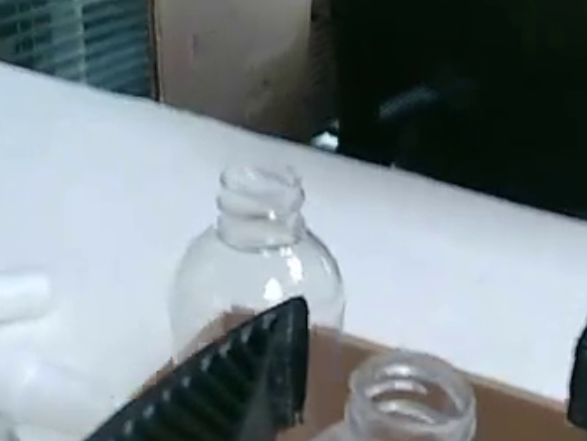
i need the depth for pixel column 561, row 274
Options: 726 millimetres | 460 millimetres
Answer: 460 millimetres
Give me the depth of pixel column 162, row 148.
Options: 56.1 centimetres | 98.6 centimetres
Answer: 56.1 centimetres
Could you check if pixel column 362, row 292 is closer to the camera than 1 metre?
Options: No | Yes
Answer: Yes
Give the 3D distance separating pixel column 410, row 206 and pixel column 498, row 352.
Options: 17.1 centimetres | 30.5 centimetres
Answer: 17.1 centimetres
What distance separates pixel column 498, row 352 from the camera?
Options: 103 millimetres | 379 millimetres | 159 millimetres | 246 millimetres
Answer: 379 millimetres
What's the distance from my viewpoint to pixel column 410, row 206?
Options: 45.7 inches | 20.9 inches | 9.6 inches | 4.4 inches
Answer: 20.9 inches
